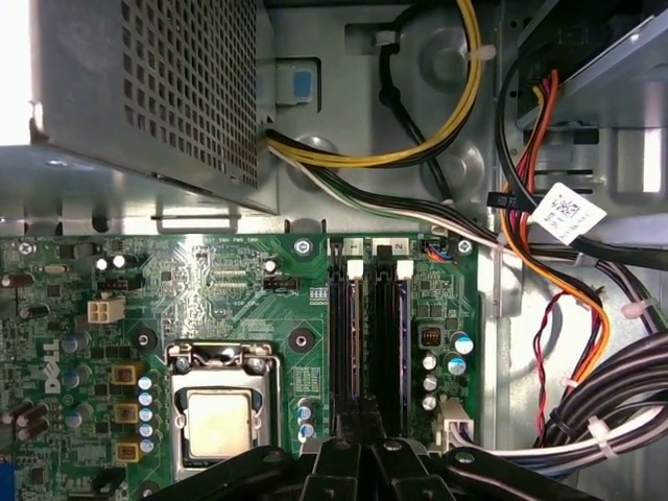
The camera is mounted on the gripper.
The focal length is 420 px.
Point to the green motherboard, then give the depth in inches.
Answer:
210,283, 7.6 inches
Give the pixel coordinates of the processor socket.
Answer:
220,412
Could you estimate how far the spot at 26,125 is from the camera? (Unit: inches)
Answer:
1.9 inches
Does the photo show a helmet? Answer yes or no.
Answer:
no
